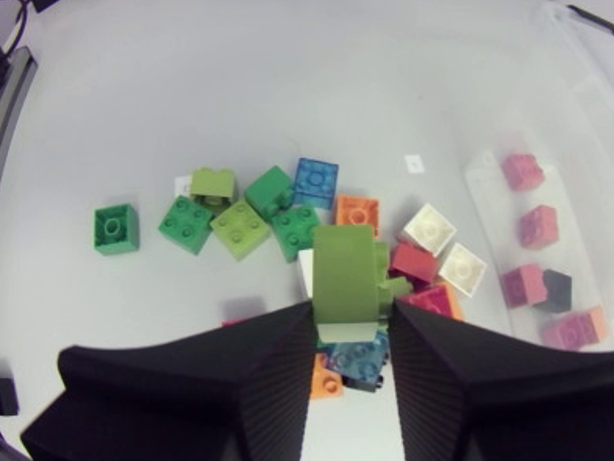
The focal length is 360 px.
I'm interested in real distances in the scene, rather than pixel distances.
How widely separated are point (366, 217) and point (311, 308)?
167mm

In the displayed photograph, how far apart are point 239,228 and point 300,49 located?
215 millimetres

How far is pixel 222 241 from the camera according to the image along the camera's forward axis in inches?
9.78

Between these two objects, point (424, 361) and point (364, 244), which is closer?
point (424, 361)

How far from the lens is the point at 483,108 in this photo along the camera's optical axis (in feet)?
1.11

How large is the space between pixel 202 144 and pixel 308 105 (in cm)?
10.3

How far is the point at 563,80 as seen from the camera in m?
0.14

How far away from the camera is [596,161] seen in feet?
0.46

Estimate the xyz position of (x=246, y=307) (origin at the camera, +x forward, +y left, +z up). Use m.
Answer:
(0.248, 0.044, -0.054)

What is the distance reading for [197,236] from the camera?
9.60 inches

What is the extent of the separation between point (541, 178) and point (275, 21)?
1.076 ft

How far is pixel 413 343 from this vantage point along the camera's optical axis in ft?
0.24

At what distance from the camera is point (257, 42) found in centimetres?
34.2

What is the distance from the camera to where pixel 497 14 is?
0.42 meters

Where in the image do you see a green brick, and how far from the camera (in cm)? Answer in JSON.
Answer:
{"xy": [347, 277], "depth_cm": 10.1}

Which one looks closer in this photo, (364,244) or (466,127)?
(364,244)

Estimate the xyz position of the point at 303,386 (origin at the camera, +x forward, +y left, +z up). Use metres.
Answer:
(0.087, 0.002, -0.041)

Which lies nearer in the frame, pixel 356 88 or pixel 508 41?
pixel 356 88
